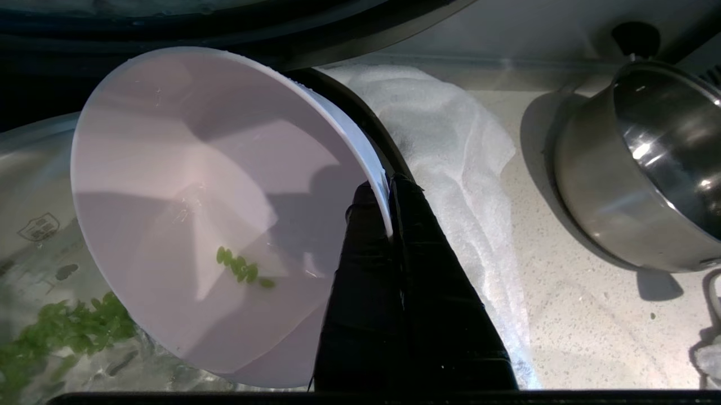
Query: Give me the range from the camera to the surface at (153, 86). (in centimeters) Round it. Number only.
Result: 14
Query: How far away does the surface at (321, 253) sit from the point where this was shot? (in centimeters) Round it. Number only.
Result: 18
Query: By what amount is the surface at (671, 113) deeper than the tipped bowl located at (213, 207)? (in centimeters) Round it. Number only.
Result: 33
